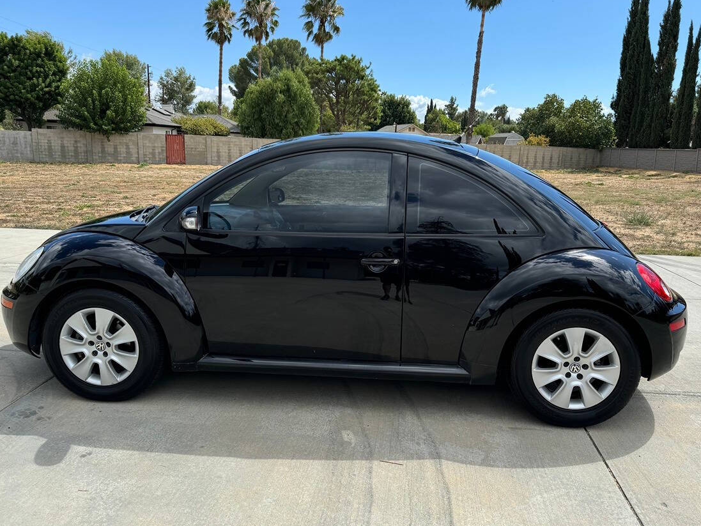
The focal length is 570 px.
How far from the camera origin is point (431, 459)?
295 centimetres

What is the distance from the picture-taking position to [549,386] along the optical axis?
3.22m

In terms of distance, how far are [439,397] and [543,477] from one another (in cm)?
96

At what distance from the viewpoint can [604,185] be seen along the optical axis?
2728 centimetres

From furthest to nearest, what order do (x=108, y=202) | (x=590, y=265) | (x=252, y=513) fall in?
(x=108, y=202) → (x=590, y=265) → (x=252, y=513)

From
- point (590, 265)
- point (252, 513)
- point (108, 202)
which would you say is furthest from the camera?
point (108, 202)

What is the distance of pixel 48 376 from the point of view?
391 cm

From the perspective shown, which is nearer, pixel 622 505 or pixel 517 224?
pixel 622 505

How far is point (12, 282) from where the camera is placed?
3645mm

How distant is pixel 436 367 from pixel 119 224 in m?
2.12

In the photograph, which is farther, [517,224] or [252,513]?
[517,224]

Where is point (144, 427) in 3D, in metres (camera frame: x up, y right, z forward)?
(-0.93, -1.16, 3.23)

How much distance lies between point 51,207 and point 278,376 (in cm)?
1193

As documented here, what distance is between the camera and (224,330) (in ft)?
11.2

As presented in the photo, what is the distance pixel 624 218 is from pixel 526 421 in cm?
1197

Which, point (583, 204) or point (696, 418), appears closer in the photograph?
point (696, 418)

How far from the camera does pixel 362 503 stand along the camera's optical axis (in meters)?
2.58

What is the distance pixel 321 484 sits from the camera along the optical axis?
107 inches

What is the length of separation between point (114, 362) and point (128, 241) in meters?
0.73

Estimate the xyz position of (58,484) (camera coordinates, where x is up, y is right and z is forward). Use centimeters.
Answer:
(-104, -137, 270)

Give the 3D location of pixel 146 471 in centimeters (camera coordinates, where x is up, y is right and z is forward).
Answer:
(-102, -100, 281)

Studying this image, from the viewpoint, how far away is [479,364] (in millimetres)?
3228

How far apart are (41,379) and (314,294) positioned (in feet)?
6.64
